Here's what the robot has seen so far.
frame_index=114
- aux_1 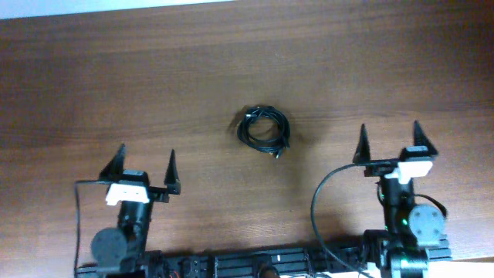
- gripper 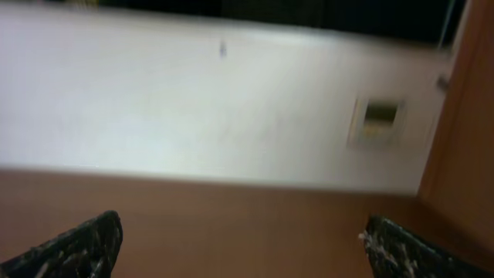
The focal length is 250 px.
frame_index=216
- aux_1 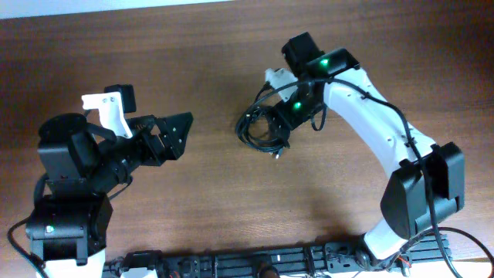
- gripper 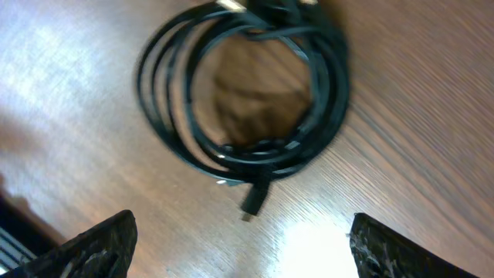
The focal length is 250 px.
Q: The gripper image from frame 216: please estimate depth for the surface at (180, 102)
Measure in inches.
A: 8.6
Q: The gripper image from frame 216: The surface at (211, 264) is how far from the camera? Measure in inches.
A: 10.3
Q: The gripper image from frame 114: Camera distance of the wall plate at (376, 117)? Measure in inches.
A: 24.9
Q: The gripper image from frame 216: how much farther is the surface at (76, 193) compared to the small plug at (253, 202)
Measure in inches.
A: 4.0
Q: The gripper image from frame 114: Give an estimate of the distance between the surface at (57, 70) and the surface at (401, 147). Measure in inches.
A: 34.5
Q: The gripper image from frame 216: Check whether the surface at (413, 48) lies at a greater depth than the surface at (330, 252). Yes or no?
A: No.
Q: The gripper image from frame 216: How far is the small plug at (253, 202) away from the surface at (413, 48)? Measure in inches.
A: 6.1
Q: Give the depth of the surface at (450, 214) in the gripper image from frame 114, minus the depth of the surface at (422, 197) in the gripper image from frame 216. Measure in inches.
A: 16.1
